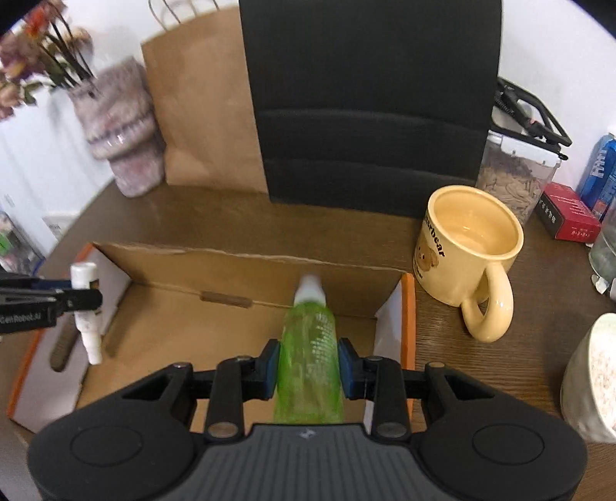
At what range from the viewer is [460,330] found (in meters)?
0.237

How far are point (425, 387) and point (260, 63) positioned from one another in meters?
0.313

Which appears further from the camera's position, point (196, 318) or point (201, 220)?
point (201, 220)

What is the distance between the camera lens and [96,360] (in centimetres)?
21.5

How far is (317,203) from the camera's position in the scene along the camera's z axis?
14.16 inches

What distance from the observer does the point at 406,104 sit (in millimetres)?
231

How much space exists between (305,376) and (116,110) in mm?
458

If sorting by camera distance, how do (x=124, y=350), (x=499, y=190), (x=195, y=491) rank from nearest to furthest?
(x=195, y=491) < (x=124, y=350) < (x=499, y=190)

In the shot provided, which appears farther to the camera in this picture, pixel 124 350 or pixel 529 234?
pixel 529 234

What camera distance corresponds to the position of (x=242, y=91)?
0.294 metres

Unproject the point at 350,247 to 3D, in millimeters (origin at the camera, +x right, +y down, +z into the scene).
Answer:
(46, -34, 315)

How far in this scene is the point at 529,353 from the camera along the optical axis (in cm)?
21.0

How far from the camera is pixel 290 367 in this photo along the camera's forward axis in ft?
0.398

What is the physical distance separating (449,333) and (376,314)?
7.3 cm

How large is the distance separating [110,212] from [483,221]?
0.568 m

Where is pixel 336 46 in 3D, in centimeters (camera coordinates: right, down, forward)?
(2.6, -21.7, 20.4)

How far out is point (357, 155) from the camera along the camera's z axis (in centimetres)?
29.4

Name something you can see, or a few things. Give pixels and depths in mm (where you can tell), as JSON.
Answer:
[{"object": "green spray bottle", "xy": [310, 347], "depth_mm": 129}, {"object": "yellow mug", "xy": [467, 247]}]
